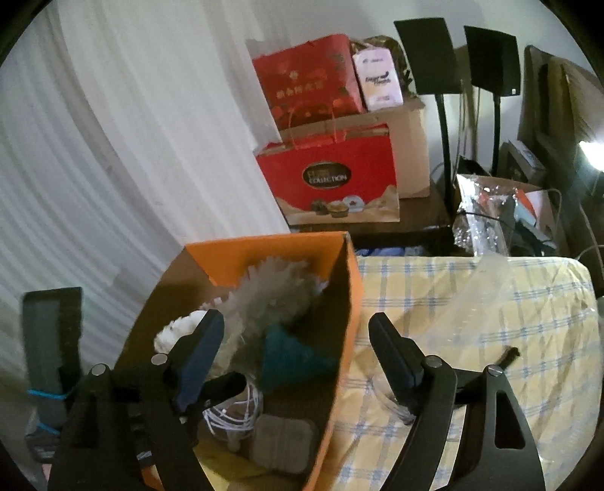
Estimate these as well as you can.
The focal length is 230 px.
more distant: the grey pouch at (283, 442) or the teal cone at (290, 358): teal cone
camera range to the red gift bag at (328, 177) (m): 0.523
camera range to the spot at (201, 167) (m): 0.353
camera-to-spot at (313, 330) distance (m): 0.251
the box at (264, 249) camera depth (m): 0.254
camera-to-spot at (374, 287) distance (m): 0.264
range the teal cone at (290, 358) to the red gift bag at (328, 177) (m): 0.422
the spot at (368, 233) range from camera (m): 0.581
